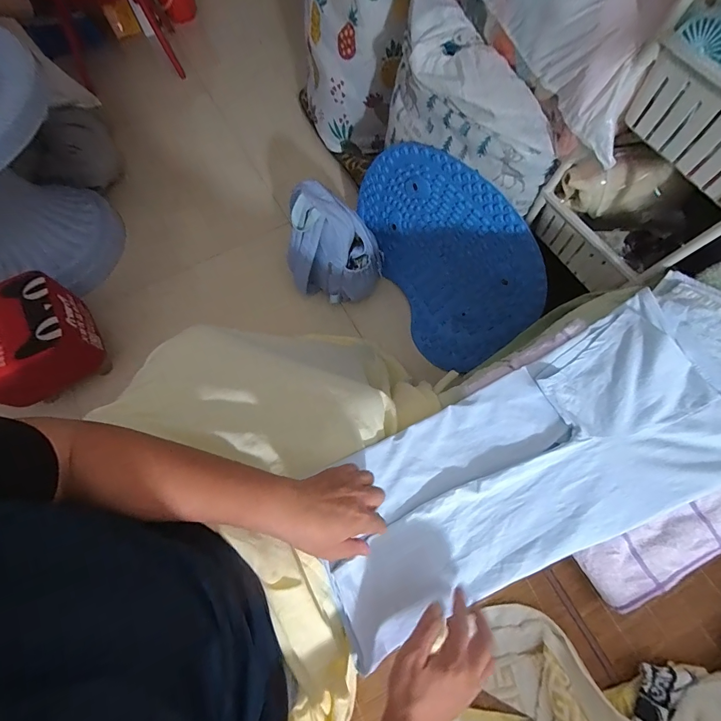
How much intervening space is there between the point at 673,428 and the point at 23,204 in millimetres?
1650

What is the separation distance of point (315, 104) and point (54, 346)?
3.752 feet

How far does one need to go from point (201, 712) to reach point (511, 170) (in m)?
0.876

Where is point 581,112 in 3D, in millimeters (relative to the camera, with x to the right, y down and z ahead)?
(347, -390, 575)

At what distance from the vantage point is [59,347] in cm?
89.1

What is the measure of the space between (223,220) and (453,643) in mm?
1795

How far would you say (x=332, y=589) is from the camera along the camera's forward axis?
0.406 meters

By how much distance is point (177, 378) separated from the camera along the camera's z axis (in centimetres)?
52.9

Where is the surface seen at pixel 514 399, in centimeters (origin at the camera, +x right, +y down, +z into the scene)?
(22.5, 5.7, 53.3)

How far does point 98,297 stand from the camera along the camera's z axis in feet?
3.832

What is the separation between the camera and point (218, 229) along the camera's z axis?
1740 mm

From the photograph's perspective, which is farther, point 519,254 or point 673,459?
point 519,254

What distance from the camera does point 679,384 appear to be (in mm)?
496

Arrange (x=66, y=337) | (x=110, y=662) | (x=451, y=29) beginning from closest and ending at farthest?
(x=110, y=662), (x=451, y=29), (x=66, y=337)

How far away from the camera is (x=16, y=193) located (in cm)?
110.6

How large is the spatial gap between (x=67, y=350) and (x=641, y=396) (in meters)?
1.189

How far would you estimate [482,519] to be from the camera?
0.498m

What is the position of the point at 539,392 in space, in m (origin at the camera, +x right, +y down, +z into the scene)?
(0.259, 0.047, 0.529)

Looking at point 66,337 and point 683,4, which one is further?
point 66,337

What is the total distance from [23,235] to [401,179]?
3.672 feet

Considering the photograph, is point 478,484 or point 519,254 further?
point 519,254

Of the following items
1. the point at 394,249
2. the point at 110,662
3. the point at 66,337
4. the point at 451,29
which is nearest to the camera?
the point at 110,662

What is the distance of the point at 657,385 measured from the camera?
500 mm
